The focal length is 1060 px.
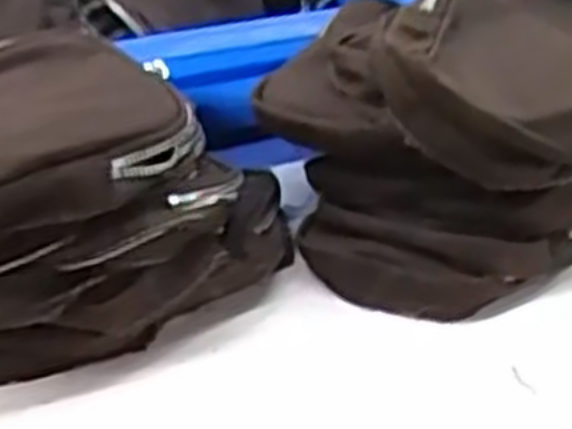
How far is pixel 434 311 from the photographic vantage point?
499mm

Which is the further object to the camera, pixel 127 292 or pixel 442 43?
pixel 442 43

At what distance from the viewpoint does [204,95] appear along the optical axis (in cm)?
66.2

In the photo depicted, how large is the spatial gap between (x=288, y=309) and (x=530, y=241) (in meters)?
0.12

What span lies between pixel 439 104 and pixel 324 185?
94 millimetres

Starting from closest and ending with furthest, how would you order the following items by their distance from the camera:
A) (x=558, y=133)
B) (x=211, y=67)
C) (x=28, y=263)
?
(x=28, y=263) → (x=558, y=133) → (x=211, y=67)

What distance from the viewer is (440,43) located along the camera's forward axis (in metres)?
0.55

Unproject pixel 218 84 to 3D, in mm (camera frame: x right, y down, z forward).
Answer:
(-40, -78, 656)

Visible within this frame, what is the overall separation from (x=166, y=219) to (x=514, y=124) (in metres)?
0.17

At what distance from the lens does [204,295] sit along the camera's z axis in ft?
1.66

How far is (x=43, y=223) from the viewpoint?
44.2 centimetres

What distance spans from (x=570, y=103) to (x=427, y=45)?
0.08 meters

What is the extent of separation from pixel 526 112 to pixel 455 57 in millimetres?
56

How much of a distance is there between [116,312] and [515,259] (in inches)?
7.51

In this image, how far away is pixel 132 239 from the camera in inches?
18.26

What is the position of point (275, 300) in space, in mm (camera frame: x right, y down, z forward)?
(-5, 42, 522)

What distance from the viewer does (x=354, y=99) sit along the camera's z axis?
536mm

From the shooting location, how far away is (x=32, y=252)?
17.59 inches

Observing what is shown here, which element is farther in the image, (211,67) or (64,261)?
(211,67)

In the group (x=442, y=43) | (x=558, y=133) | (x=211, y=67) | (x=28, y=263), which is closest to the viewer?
(x=28, y=263)

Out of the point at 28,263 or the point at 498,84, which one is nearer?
the point at 28,263

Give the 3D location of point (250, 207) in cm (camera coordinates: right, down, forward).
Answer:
(-1.8, -0.4, 55.1)

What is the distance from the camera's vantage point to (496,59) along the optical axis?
541 mm
